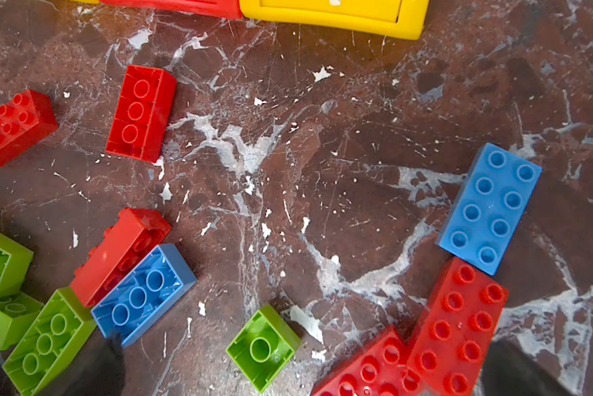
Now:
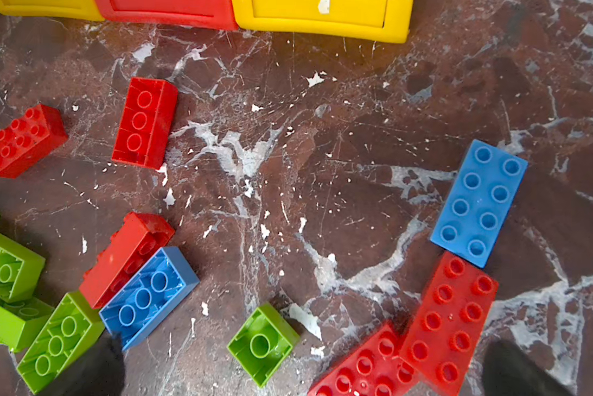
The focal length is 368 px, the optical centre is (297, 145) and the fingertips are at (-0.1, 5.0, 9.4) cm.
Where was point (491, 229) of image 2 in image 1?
[503, 236]
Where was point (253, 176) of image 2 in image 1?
[255, 172]
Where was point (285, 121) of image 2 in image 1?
[289, 116]
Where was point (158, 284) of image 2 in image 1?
[153, 283]
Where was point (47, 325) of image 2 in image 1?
[35, 323]
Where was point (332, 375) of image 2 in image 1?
[334, 381]
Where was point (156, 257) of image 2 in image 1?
[152, 255]
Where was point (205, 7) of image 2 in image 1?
out of view
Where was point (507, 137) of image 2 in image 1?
[519, 141]
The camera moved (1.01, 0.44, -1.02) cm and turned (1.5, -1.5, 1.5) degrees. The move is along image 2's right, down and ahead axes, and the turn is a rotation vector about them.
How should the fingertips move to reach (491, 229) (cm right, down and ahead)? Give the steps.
Match in image 1: (503, 236)
Lens distortion: small
With the camera's turn undone = (503, 236) rotated by (-1.5, 1.5, -1.5) degrees = (520, 242)
Parallax in x = 520 − 491 = 29 px
Pixels from centre = 520 − 297 = 223 px
Depth = (focal length × move right − pixels from centre × move ahead) / parallax = (368 × 1.01 − 223 × (-1.02)) / 29 = (371.68 − (-227.46)) / 29 = 599.14 / 29 = 20.7 cm
Right of the camera ≈ 11.0 cm
Down from the camera ≈ 4.4 cm
From the fingertips = (right, down, depth) − fingertips = (11.0, 4.4, 20.7) − (-0.1, 5.0, 9.4) = (11.1, -0.6, 11.3) cm
Between the fingers? no
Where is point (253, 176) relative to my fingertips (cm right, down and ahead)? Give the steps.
Match in image 1: (255, 172)
Lens distortion: small
With the camera's turn undone = (255, 172) rotated by (-1.5, 1.5, -1.5) degrees = (265, 183)
Parallax in x = 265 − 253 = 12 px
Pixels from centre = 265 − 297 = -32 px
Depth = (focal length × move right − pixels from centre × move ahead) / parallax = (368 × 1.01 − (-32) × (-1.02)) / 12 = (371.68 − 32.64) / 12 = 339.04 / 12 = 28.3 cm
Right of the camera ≈ -3.4 cm
Down from the camera ≈ 2.2 cm
From the fingertips = (right, down, depth) − fingertips = (-3.4, 2.2, 28.3) − (-0.1, 5.0, 9.4) = (-3.3, -2.8, 18.9) cm
Between the fingers? no
